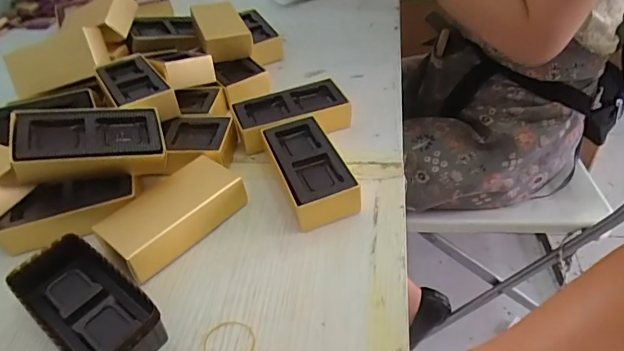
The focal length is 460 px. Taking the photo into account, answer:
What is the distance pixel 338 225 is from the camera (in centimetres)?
38.7

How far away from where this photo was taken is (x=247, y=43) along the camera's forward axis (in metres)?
0.551

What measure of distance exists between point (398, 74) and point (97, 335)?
41.0 centimetres

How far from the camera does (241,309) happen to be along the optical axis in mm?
337

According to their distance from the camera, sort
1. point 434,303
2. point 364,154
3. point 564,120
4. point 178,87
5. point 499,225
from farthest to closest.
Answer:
point 434,303, point 499,225, point 564,120, point 178,87, point 364,154

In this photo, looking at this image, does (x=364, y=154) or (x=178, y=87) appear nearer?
(x=364, y=154)

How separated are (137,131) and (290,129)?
140 mm

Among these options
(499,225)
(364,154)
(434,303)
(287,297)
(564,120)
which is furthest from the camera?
(434,303)

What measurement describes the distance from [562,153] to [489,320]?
1.635ft

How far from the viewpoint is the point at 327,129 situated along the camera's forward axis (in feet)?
1.570

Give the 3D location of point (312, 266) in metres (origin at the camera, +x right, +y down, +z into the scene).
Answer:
(0.000, 0.071, 0.360)

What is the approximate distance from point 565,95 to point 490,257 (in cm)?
66.3

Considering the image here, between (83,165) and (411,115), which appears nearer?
(83,165)

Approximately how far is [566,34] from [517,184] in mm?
254

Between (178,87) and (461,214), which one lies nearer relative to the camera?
(178,87)

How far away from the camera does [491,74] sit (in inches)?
28.39

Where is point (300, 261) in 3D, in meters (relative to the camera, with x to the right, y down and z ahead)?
(-0.009, 0.068, 0.364)

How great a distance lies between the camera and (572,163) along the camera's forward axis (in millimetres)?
767

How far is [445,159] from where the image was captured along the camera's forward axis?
2.356 feet

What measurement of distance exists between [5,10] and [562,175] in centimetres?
102.2

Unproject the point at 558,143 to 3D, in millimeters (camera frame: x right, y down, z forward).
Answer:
(382, -50, 714)

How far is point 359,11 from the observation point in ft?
2.277

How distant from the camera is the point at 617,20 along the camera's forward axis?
2.085ft
